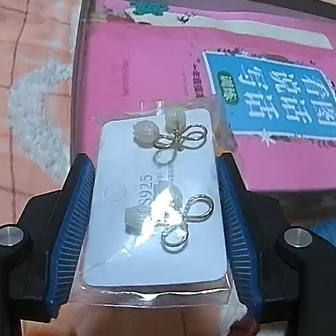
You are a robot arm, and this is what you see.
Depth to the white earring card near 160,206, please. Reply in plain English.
Maybe 11.1 cm.
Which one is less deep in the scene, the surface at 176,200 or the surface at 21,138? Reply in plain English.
The closer one is the surface at 176,200.
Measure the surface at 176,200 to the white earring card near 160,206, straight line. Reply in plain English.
They're about 0.5 cm apart.
